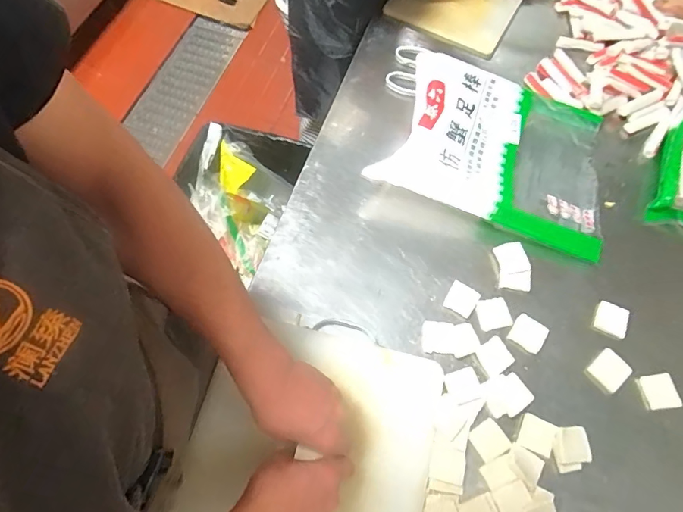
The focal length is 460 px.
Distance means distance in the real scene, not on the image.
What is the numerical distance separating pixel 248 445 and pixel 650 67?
95.1cm

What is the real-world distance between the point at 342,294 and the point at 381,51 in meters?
0.524

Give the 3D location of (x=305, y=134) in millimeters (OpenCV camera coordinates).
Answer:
(-104, -351, 1321)

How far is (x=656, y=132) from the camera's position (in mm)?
813

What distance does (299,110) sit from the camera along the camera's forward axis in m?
1.179

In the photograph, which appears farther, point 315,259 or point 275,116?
point 275,116

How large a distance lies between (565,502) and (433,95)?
596 mm

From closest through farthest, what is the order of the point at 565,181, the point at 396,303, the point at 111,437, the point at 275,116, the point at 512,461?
the point at 111,437 → the point at 512,461 → the point at 396,303 → the point at 565,181 → the point at 275,116

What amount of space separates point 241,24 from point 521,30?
1.561 metres

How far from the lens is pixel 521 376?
630mm

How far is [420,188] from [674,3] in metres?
0.715

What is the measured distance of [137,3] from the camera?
208.1cm

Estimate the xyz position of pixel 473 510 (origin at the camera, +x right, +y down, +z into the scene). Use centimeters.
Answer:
(16.0, 30.9, 55.5)

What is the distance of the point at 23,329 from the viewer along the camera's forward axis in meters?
0.218

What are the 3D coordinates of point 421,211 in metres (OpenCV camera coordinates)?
(0.133, -0.074, 0.765)

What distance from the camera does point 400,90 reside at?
0.871 m

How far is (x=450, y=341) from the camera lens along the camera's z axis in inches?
25.55

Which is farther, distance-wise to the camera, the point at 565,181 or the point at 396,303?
the point at 565,181

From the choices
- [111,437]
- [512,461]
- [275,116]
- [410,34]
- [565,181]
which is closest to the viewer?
[111,437]

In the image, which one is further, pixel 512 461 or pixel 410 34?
pixel 410 34

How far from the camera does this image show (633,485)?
58.6cm

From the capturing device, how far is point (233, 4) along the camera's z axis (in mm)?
2158

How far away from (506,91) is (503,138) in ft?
0.306
